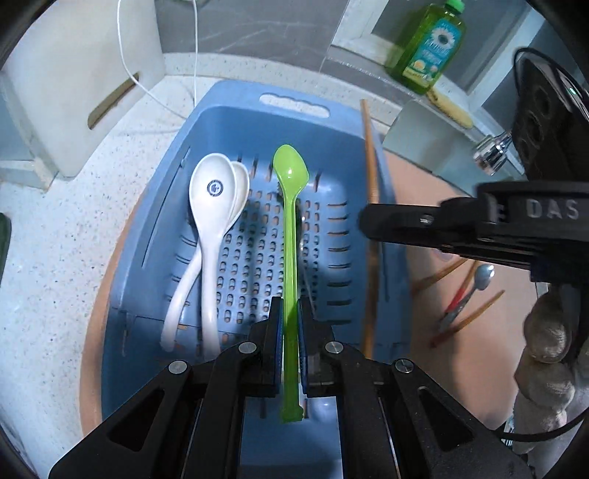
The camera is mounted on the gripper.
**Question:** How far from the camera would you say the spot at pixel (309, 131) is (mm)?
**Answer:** 196 mm

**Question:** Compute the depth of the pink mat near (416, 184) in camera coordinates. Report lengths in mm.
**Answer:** 275 mm

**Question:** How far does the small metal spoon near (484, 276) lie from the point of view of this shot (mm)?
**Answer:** 226 mm

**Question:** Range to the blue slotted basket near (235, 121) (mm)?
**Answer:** 187 mm

